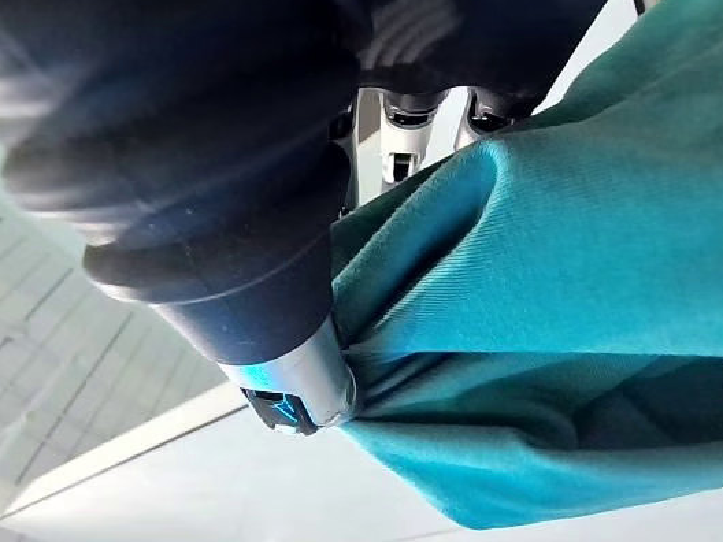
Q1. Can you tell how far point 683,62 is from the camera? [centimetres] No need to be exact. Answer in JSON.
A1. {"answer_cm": 8}

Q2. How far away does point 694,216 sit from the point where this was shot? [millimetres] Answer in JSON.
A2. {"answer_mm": 68}

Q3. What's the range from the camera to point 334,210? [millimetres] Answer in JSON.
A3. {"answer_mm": 64}

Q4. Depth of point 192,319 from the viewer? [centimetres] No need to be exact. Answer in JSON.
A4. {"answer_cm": 6}

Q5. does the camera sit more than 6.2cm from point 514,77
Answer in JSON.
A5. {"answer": true}

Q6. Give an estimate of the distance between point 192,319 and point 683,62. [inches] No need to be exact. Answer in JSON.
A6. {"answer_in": 4}

